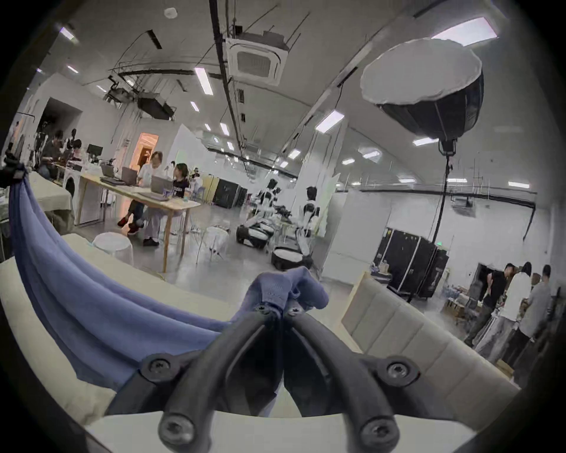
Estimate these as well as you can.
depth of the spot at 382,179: 6.99 metres
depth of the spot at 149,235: 1.86 metres
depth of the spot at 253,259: 2.95 metres
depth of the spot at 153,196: 1.39 metres
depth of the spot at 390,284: 3.33 metres
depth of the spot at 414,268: 3.02 metres
